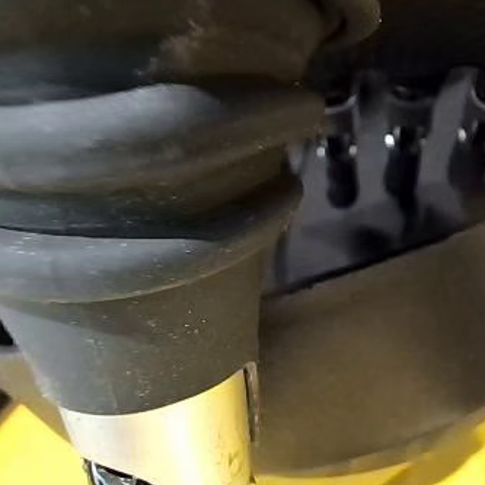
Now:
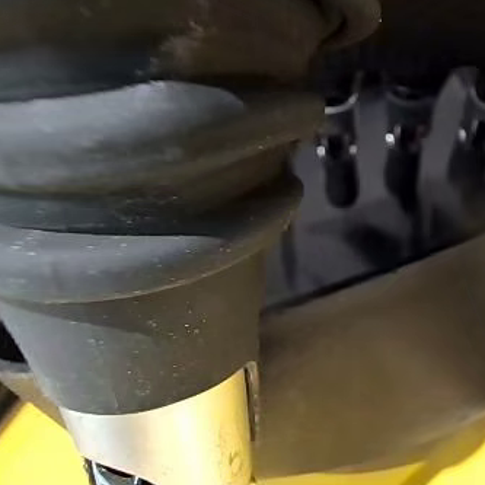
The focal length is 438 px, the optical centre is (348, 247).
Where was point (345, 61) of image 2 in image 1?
on the gripper
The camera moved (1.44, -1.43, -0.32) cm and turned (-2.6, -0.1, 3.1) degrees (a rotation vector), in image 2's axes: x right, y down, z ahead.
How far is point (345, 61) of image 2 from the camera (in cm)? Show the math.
In image 1: it moves with the camera, so can't triangulate
Depth ≈ 9.3 cm
